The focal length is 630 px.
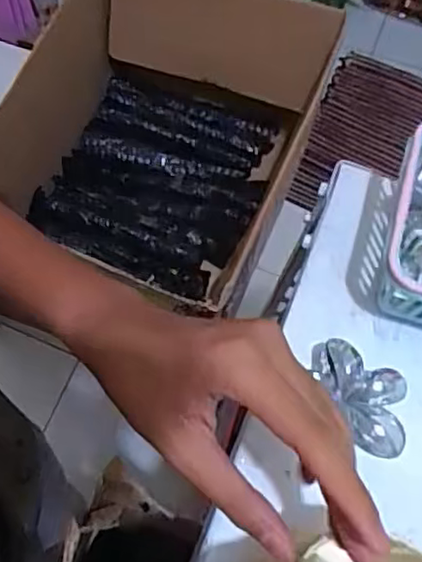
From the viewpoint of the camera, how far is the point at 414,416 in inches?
17.50

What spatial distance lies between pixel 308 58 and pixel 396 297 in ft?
1.516

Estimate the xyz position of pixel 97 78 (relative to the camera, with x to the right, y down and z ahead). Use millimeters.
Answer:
(-161, -287, 870)

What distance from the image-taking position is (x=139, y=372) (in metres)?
0.323

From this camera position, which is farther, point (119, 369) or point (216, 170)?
point (216, 170)

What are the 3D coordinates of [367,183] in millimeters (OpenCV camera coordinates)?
(118, -76, 504)

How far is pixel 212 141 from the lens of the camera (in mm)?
900

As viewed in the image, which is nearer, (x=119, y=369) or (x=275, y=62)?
(x=119, y=369)

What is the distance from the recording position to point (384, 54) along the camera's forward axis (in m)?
1.974

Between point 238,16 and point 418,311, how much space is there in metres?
0.494

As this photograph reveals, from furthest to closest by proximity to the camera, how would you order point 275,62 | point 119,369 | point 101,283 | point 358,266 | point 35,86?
point 275,62 → point 35,86 → point 358,266 → point 101,283 → point 119,369

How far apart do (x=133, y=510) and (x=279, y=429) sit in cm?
44.2

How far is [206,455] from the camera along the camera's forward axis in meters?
0.309

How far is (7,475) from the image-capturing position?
544 mm

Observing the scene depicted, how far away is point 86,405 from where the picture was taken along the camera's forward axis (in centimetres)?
147.0

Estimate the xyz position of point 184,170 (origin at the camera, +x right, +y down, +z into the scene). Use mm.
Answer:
(-39, -156, 888)

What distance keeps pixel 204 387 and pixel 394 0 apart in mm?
1935

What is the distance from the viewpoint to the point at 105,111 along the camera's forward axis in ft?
2.929

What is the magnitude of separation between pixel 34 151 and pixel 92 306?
508 millimetres

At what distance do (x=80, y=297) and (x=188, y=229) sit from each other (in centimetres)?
50.2

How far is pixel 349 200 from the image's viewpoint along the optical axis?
0.500 m

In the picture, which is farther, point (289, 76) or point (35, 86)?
point (289, 76)

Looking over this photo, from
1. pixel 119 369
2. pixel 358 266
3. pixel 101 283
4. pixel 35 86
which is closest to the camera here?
pixel 119 369
